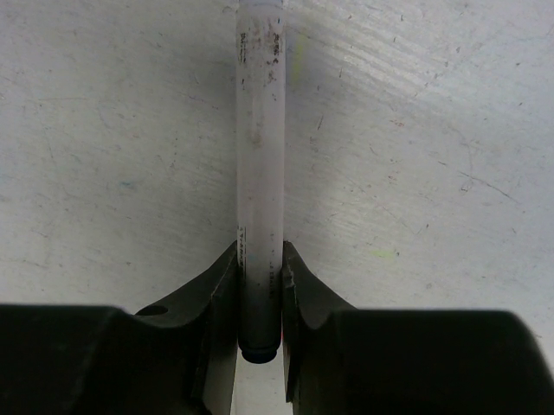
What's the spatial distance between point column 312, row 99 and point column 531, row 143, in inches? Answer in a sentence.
From point column 312, row 99 to point column 531, row 143 it is 3.5 inches.

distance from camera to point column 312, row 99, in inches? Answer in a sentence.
Seen from the camera, point column 312, row 99 lies at a depth of 5.0 inches.

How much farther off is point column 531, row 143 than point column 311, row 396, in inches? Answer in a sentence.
Relative to point column 311, row 396, point column 531, row 143 is further back by 2.8 inches.

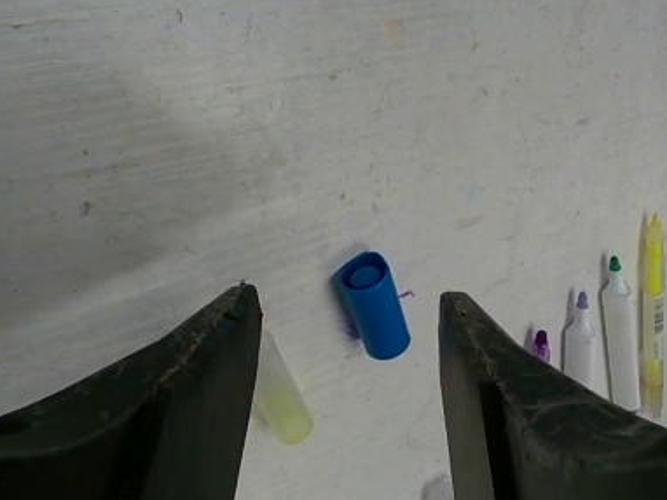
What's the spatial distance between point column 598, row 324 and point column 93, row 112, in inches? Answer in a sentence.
From point column 598, row 324 to point column 93, row 112 it is 9.7 inches.

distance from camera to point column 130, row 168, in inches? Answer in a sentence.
Seen from the camera, point column 130, row 168 lies at a depth of 6.0 inches.

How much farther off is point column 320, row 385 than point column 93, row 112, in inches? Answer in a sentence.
Relative to point column 93, row 112, point column 320, row 385 is further back by 2.9 inches.

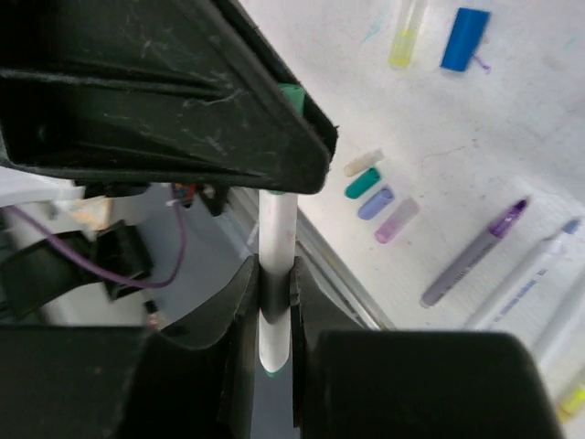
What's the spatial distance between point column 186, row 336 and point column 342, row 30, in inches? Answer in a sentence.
From point column 186, row 336 to point column 342, row 30 it is 10.2 inches.

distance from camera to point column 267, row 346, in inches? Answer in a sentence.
Seen from the camera, point column 267, row 346 lies at a depth of 5.8 inches.

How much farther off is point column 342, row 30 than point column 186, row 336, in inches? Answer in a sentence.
Relative to point column 186, row 336, point column 342, row 30 is further back by 7.6 inches.

